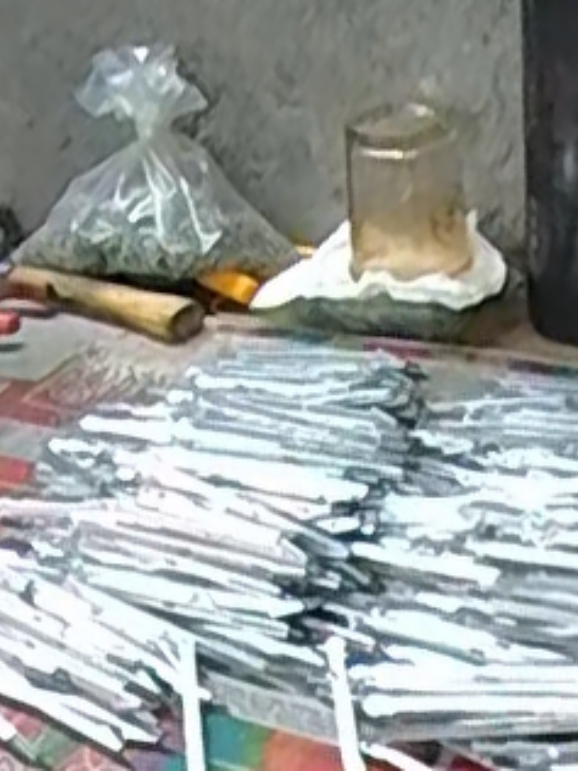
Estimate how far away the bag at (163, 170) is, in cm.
75.7
